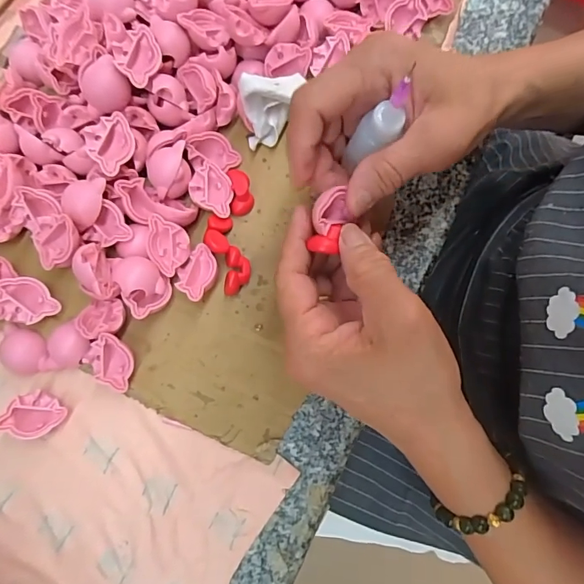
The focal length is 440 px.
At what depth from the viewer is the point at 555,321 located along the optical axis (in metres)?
0.20

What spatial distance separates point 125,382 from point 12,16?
0.940 feet

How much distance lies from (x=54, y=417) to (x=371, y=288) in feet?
0.69

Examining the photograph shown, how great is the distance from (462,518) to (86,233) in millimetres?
264

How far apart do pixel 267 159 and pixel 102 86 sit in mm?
111

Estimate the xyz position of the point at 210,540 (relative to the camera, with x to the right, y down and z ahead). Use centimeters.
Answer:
(-4.9, 14.8, 26.0)

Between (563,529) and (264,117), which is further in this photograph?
(264,117)

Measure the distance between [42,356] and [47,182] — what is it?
0.11m

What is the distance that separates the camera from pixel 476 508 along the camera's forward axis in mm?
209

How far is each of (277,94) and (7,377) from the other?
0.823 ft

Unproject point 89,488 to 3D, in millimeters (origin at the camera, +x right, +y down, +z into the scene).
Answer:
(-124, 121, 269)

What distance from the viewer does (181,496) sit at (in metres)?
0.27

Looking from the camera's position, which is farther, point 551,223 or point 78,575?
point 78,575

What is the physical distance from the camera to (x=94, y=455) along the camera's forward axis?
27.2 centimetres

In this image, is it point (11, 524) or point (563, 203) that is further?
point (11, 524)

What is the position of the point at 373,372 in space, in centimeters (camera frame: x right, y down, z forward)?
(3.6, 3.6, 19.5)

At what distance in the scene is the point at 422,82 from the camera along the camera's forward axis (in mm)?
203

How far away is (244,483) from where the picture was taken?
0.873 feet

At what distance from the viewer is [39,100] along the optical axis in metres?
0.28

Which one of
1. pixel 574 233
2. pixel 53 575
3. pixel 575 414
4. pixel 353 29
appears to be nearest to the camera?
pixel 575 414

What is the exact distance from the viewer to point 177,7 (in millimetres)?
280

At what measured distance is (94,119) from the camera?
0.926ft

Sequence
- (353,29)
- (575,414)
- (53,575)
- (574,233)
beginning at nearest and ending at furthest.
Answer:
1. (575,414)
2. (574,233)
3. (53,575)
4. (353,29)
